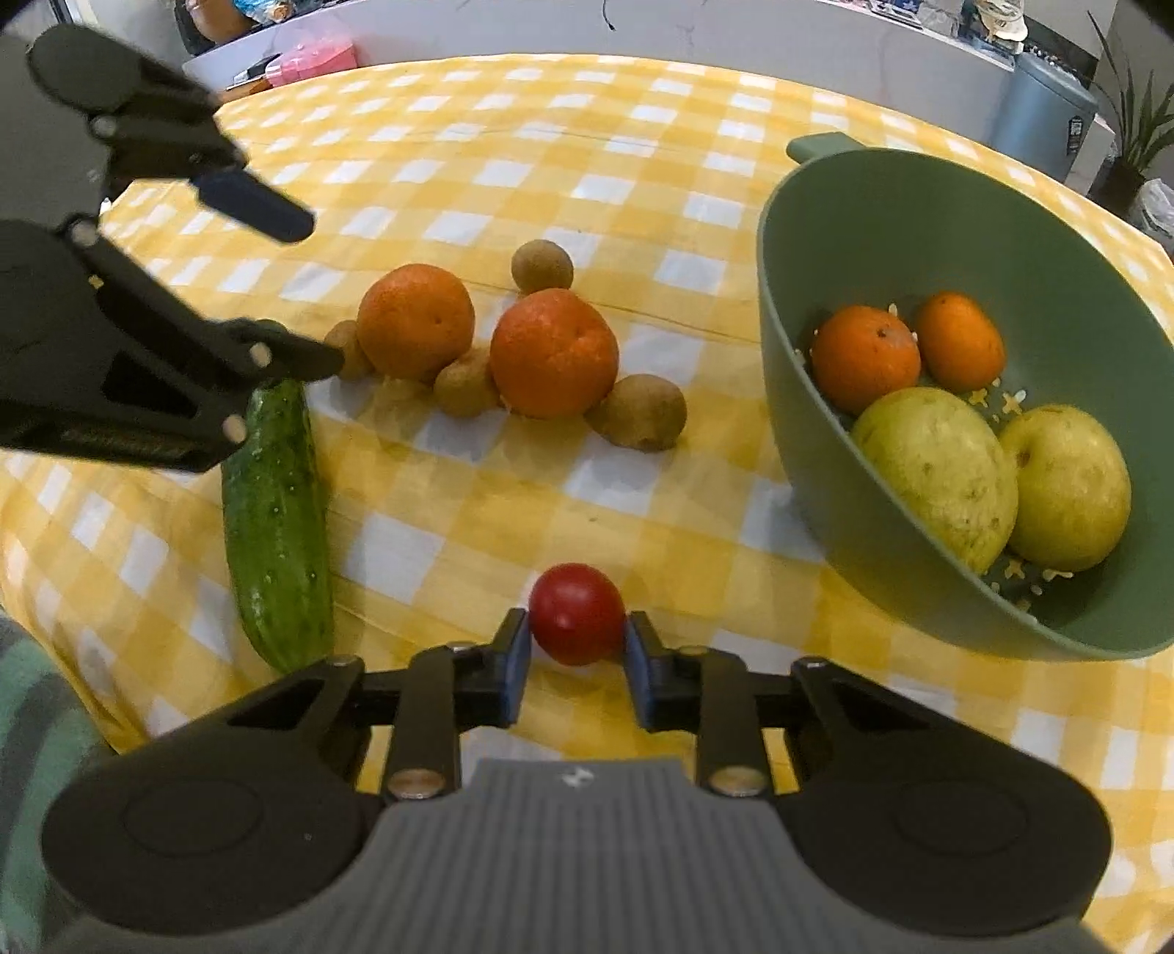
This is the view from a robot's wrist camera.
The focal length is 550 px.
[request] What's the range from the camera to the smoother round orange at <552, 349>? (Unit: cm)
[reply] 17.5 cm
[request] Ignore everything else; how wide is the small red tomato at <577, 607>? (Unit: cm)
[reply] 2.6 cm
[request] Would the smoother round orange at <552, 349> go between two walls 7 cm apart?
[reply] yep
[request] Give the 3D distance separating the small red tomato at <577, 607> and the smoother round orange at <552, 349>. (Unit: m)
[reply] 0.084 m
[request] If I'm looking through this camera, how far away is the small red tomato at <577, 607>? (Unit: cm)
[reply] 14.1 cm
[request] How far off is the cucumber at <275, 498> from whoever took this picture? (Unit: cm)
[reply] 16.1 cm
